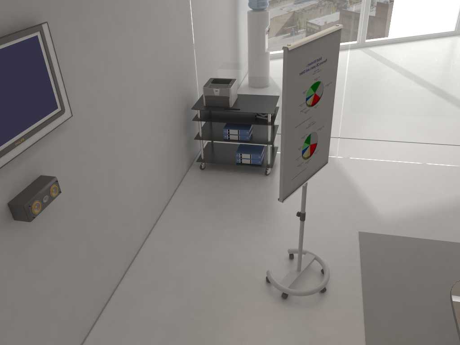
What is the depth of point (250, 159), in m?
5.032
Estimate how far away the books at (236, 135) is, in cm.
494.7
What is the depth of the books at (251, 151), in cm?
503.4
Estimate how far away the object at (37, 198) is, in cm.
233.1
